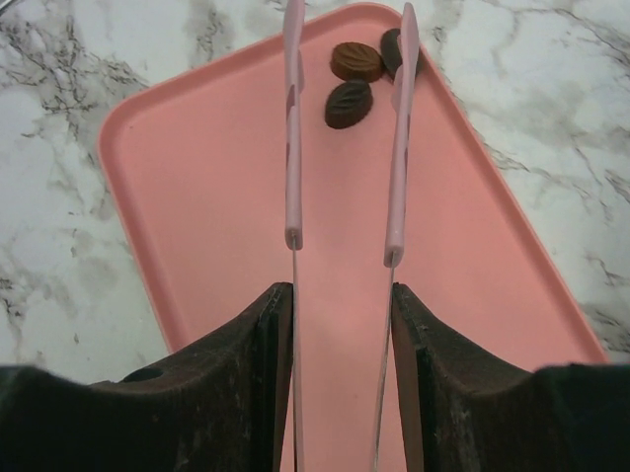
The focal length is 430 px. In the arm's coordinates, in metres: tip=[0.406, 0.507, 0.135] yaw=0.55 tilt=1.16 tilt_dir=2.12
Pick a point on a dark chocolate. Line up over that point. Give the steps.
Dark chocolate: pixel (348, 101)
Where the gripper would land: (350, 321)
Error right in the image ≈ -0.001 m
Error up in the image ≈ 0.136 m
Image right, in the arm's axes = (cos(yaw), sin(yaw)) = (cos(0.55), sin(0.55)) = (0.853, 0.523)
Image up, in the arm's axes = (-sin(yaw), cos(yaw)) = (-0.523, 0.853)
Move = error right × image right + error up × image up = -0.001 × (0.853, 0.523) + 0.136 × (-0.523, 0.853) = (-0.072, 0.115) m
Target = tip + move = (0.406, 0.507) + (-0.072, 0.115) = (0.334, 0.622) m
Length of the move = √((-0.072)² + 0.115²) = 0.136 m
Lined up before the move (within 0.02 m)? 0.136 ≥ 0.02, so no
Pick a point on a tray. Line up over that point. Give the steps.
Tray: pixel (194, 135)
Where the gripper would land: (350, 321)
Error right in the image ≈ -0.104 m
Error up in the image ≈ 0.120 m
Image right, in the arm's axes = (cos(yaw), sin(yaw)) = (cos(0.55), sin(0.55)) = (0.853, 0.523)
Image up, in the arm's axes = (-sin(yaw), cos(yaw)) = (-0.523, 0.853)
Move = error right × image right + error up × image up = -0.104 × (0.853, 0.523) + 0.120 × (-0.523, 0.853) = (-0.151, 0.048) m
Target = tip + move = (0.406, 0.507) + (-0.151, 0.048) = (0.255, 0.555) m
Length of the move = √((-0.151)² + 0.048²) = 0.158 m
Lined up before the move (within 0.02 m)? 0.158 ≥ 0.02, so no
